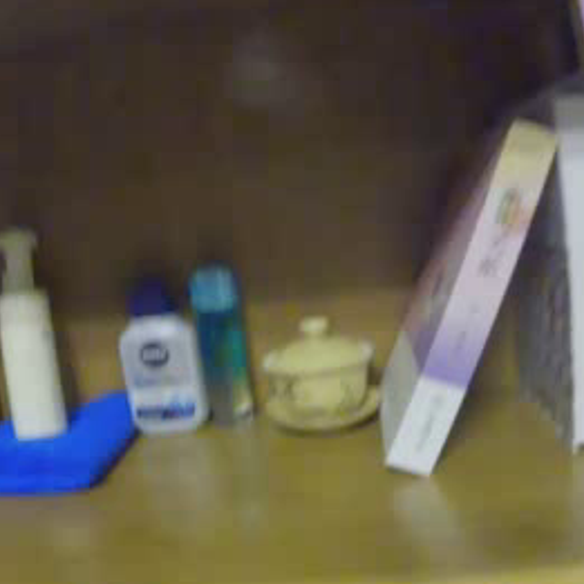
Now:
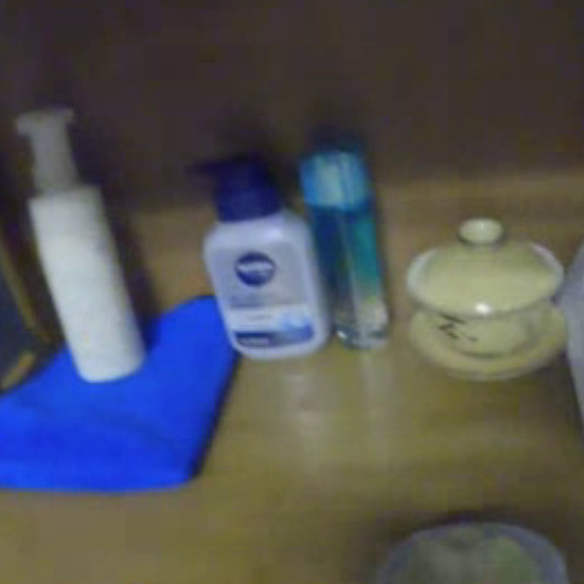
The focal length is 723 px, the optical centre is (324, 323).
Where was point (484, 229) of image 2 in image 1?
[317, 324]
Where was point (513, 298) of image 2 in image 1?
[334, 362]
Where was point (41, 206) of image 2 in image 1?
[5, 301]
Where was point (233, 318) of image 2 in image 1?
[136, 396]
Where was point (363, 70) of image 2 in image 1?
[234, 216]
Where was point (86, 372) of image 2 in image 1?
[20, 430]
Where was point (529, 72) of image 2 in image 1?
[347, 215]
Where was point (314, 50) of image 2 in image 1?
[202, 202]
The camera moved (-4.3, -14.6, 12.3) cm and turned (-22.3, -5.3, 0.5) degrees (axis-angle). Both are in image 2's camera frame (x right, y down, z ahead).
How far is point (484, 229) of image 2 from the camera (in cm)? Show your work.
Same point in image 1: (317, 324)
Lens distortion: too large to triangulate
Depth by eye ~ 36.6 cm
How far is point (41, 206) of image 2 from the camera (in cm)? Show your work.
Same point in image 1: (5, 301)
Lens distortion: too large to triangulate
Depth by eye ~ 36.8 cm
